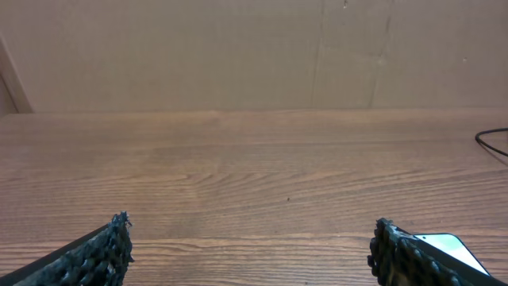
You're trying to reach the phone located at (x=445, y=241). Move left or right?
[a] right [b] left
[a]
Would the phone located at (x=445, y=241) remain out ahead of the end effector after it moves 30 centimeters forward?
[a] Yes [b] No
[b]
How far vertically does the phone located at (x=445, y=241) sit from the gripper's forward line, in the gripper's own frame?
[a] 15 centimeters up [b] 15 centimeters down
[b]
